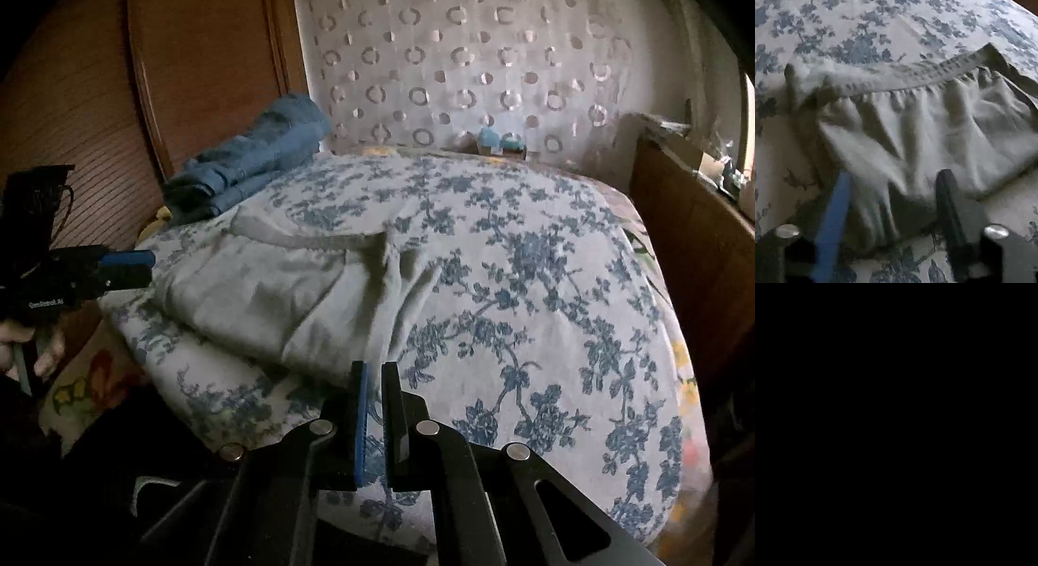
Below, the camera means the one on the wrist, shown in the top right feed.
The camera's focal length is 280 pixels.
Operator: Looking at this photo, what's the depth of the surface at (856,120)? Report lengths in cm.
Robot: The depth is 18.8 cm.
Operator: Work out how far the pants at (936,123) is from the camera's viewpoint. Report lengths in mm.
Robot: Depth: 203 mm.
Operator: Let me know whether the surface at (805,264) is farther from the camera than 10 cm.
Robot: no
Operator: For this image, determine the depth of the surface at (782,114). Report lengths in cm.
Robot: I'd say 21.9 cm.
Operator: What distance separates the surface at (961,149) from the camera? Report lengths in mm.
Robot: 191 mm or so.
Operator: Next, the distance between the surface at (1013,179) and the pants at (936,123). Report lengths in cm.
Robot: Close to 7.5 cm.
